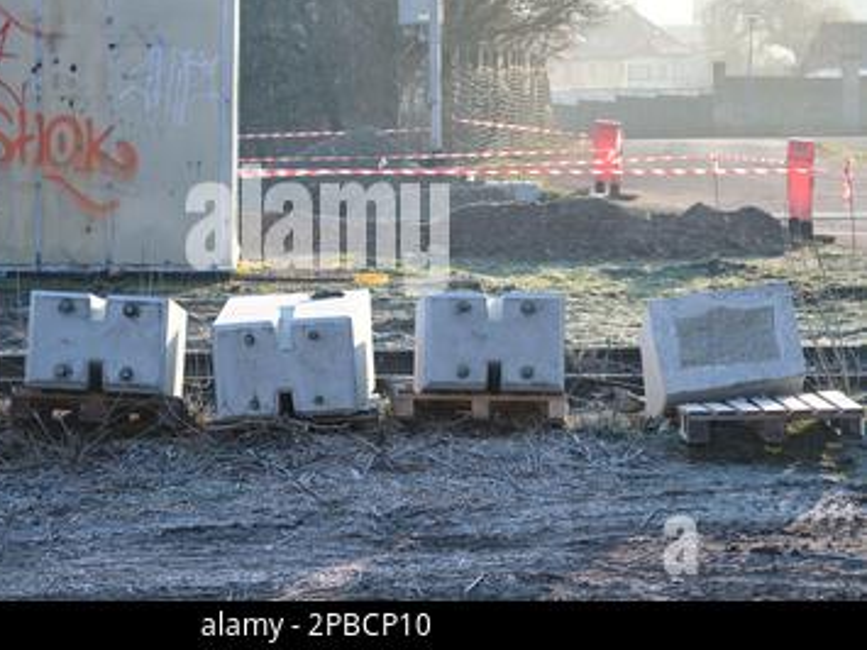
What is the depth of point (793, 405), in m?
16.09
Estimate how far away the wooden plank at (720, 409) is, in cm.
1605.8
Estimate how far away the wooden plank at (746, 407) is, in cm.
1610.3
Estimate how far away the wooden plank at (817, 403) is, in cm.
1605.8
